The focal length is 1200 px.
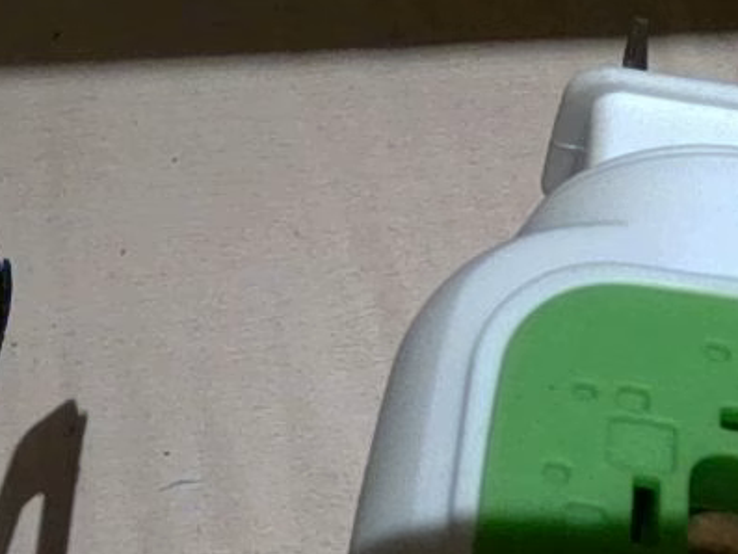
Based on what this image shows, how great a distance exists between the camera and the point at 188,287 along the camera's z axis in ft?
0.587

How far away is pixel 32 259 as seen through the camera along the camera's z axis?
0.181m

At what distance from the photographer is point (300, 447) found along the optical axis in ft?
0.550

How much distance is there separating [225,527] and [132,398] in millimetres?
23

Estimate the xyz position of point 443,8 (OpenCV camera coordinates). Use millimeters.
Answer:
(12, -45, 203)

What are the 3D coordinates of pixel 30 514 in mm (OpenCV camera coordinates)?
(-47, 33, 163)

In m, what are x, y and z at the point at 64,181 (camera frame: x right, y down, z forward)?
(-0.047, -0.015, 0.187)

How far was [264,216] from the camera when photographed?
185 mm

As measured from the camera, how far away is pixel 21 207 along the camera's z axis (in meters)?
0.185

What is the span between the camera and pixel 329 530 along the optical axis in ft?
0.533

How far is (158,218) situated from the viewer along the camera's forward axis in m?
0.184

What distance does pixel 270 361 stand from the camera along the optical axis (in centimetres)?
17.4

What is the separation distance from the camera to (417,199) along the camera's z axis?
186mm
